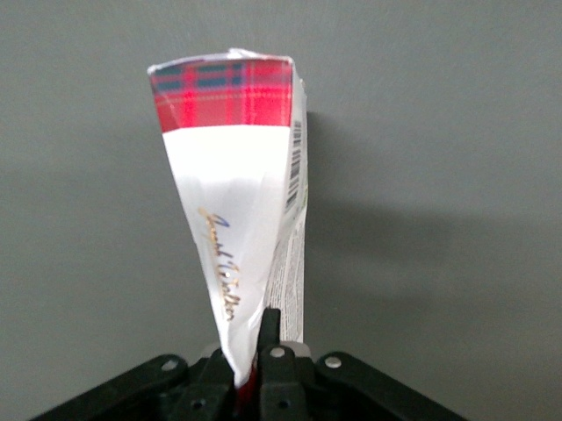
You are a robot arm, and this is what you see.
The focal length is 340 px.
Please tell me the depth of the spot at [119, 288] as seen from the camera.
25.6 centimetres
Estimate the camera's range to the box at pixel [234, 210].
9.7 centimetres
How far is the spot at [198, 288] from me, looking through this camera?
25.1 centimetres
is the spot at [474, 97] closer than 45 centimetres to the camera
yep
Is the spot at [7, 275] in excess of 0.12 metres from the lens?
yep
